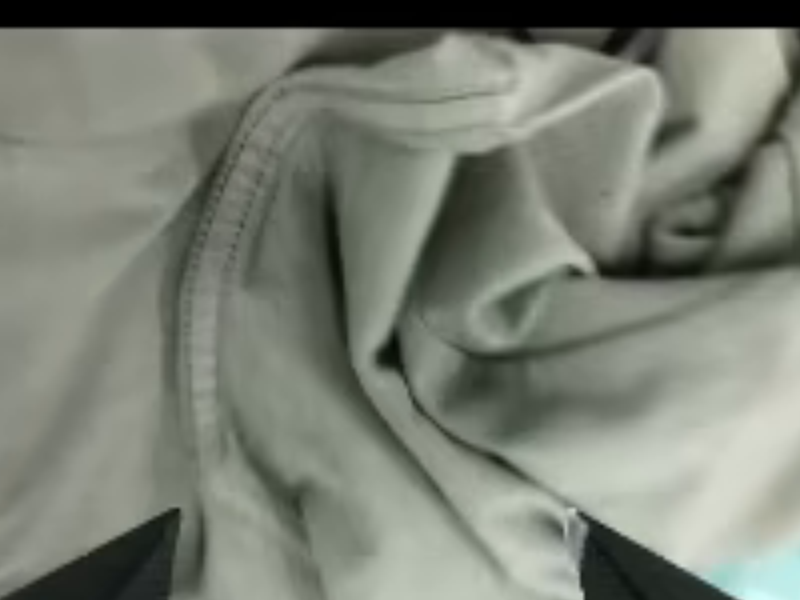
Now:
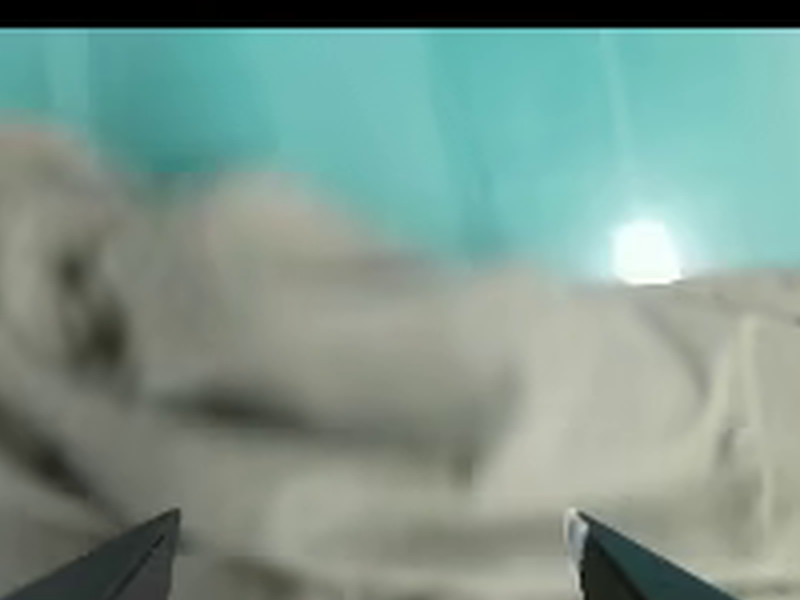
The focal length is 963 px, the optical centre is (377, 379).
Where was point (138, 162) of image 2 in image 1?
out of view
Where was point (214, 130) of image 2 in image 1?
out of view
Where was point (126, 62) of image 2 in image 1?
out of view
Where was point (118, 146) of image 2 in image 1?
out of view
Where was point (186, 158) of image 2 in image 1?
out of view
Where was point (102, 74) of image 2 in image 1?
out of view
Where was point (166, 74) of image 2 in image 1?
out of view
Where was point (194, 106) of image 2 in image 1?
out of view
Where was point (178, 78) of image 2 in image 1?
out of view
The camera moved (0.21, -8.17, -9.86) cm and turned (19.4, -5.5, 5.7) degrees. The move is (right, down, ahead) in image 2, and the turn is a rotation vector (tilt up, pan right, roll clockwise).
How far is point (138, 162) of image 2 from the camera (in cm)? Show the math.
Match in image 1: out of view, so can't triangulate
Depth by eye ≈ 31.1 cm
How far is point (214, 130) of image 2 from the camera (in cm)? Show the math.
Match in image 1: out of view, so can't triangulate
Depth by eye ≈ 31.9 cm
